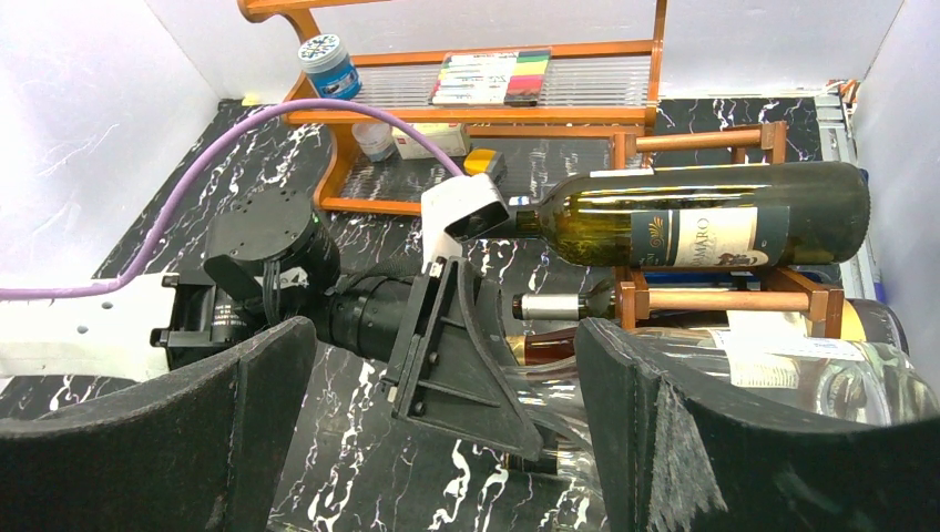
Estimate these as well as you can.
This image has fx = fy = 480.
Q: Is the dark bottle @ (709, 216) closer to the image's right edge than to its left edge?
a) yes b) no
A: a)
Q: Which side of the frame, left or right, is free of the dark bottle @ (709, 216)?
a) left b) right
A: a)
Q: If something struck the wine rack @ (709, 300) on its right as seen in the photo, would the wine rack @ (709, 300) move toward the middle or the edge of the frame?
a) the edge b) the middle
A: b)
